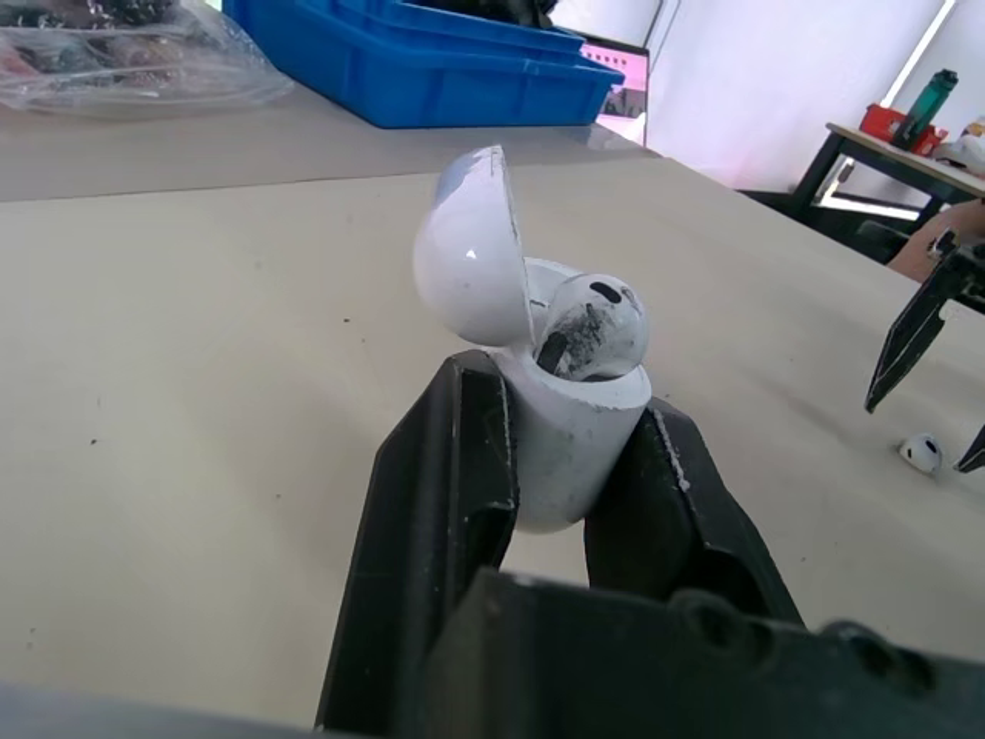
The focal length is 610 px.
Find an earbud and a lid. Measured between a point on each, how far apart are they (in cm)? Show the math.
Earbud: at (596, 330), depth ~ 7.4 cm
Lid: at (470, 273), depth ~ 6.7 cm
Gap across the image ~ 1.6 cm
Depth gap = 7.4 - 6.7 = 0.7 cm
Straight-line distance = sqrt(gap across the image**2 + depth gap**2) = sqrt(1.6**2 + 0.7**2) = 1.7 cm
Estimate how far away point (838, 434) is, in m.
0.271
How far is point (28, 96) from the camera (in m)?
0.275
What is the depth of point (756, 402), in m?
0.274
